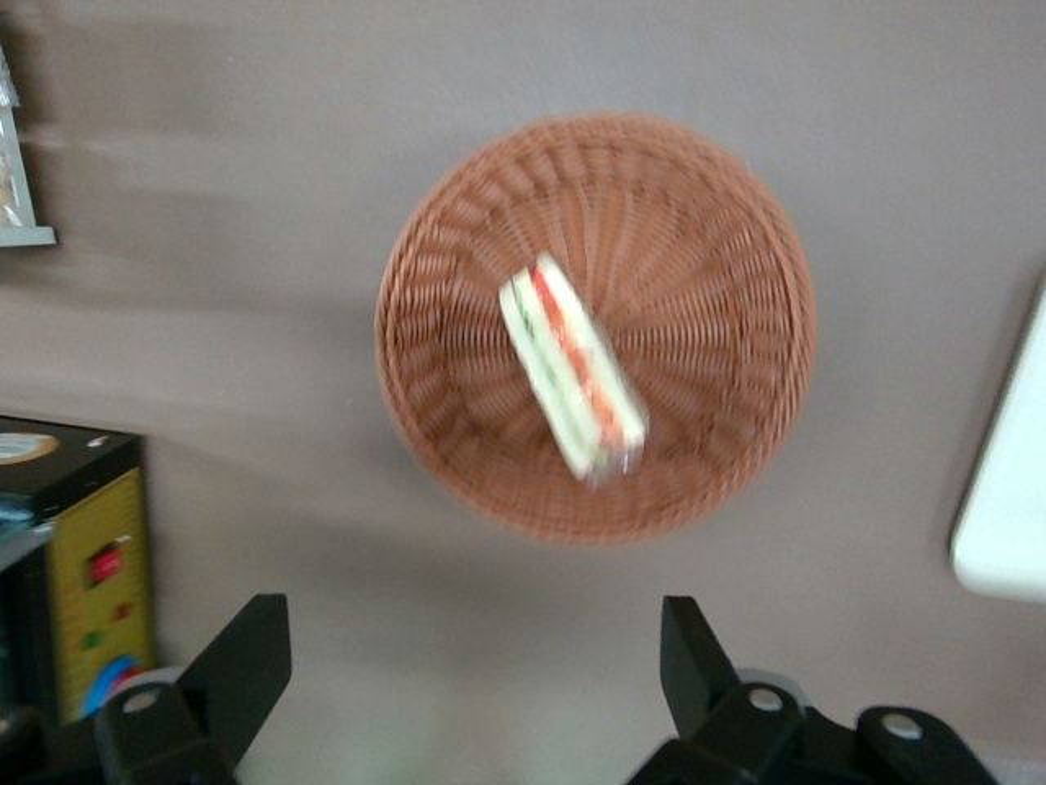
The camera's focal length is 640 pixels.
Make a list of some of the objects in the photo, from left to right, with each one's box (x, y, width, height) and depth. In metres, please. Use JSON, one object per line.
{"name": "black and yellow box", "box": [0, 417, 154, 307], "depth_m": 0.454}
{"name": "brown wicker basket", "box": [376, 114, 440, 429], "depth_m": 0.447}
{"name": "wrapped sandwich", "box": [498, 253, 149, 233], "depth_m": 0.371}
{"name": "white plastic object", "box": [951, 281, 95, 321], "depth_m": 0.508}

